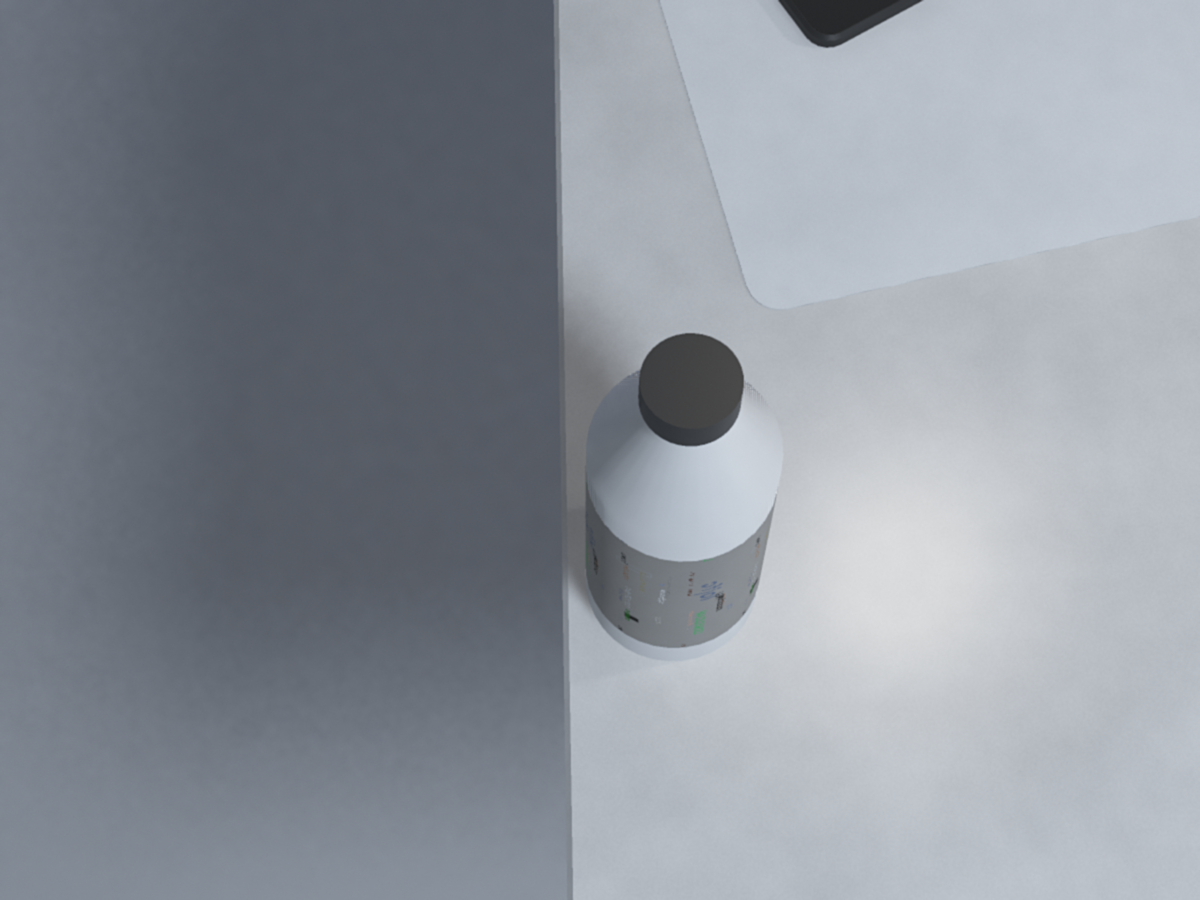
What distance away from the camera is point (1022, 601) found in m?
0.839

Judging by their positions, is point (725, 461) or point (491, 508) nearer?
point (725, 461)

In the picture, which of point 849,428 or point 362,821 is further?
point 362,821

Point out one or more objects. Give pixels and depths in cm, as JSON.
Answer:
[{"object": "bottle", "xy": [679, 500], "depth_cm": 71.1}]

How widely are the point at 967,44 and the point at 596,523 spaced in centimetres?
28.7

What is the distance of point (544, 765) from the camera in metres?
1.644

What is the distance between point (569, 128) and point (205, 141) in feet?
3.184

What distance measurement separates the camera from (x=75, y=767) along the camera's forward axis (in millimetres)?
1641

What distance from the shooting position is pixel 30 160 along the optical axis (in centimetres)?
182.3

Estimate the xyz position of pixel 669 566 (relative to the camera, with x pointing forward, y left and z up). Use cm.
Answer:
(74.2, -2.1, -3.6)

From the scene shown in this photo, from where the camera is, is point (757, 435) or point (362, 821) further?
point (362, 821)

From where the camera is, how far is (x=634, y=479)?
0.713 m

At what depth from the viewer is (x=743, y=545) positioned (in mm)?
742

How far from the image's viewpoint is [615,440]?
716 mm

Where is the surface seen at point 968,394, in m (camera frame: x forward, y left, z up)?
(0.869, -0.133, 0.020)

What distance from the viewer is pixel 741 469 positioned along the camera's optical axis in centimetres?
71.2

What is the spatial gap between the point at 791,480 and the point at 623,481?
0.152m

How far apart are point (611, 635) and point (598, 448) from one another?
124mm
